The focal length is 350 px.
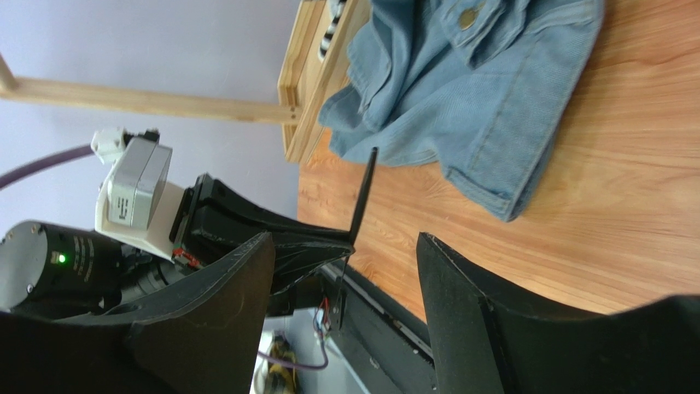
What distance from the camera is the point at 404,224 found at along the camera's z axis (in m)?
0.45

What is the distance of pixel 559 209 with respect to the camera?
25.4 cm

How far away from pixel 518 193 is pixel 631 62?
10.3cm

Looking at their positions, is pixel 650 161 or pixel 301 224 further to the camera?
pixel 301 224

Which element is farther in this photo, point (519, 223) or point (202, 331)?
point (519, 223)

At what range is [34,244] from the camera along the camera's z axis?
222mm

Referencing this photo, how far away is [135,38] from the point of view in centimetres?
77.9

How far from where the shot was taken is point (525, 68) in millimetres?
247

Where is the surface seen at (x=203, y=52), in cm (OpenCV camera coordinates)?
(-33.8, -34.2, 83.6)

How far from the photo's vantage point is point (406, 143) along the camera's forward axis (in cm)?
40.2

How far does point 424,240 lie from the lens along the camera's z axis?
131 mm

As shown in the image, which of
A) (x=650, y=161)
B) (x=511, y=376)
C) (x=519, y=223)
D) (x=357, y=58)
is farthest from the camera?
(x=357, y=58)

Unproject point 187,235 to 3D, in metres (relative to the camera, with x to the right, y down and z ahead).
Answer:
(-0.105, 0.027, 0.234)

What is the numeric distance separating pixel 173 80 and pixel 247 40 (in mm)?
202

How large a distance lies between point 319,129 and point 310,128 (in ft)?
0.06

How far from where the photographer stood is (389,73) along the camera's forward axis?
0.41m

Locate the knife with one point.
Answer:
(362, 197)

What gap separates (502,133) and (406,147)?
0.536 feet
